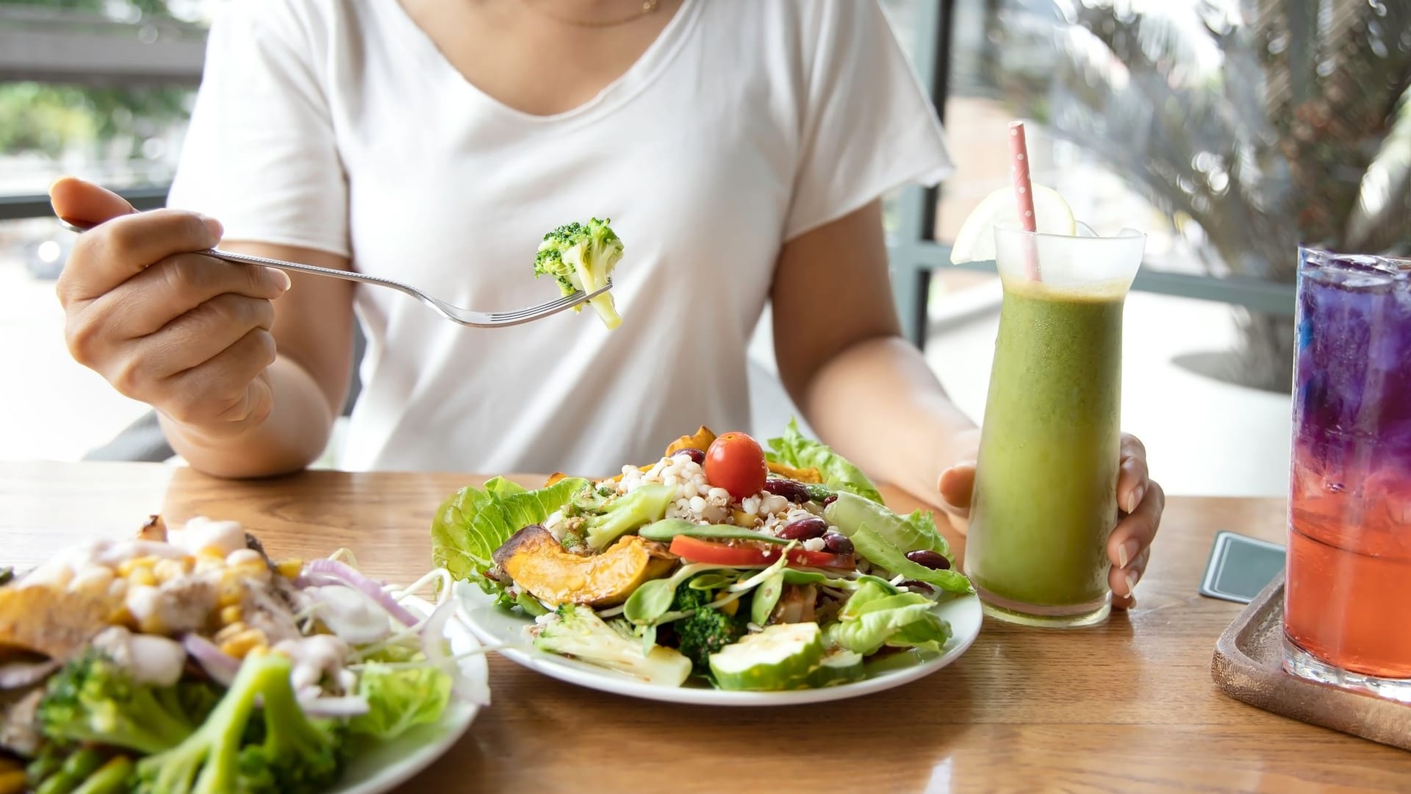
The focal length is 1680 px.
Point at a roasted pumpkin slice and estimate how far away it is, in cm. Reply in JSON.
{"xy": [580, 570], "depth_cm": 76.2}
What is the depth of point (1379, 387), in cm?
71.7
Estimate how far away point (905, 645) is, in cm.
72.9
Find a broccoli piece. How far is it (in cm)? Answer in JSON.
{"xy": [113, 708], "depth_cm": 58.2}
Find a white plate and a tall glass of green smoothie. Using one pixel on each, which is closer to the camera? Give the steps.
White plate: at (703, 692), depth ≈ 68.7 cm
Tall glass of green smoothie: at (1053, 430), depth ≈ 82.6 cm
Depths: 68.7 < 82.6
Closer: white plate
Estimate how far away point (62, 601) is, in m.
0.61
